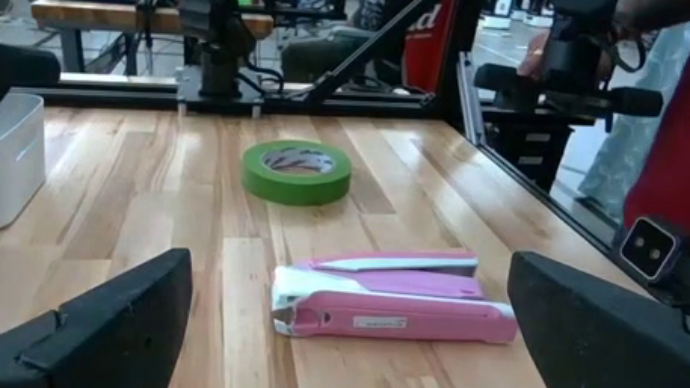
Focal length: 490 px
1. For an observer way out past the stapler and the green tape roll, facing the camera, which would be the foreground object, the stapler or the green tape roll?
the green tape roll
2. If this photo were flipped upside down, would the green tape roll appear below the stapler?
yes
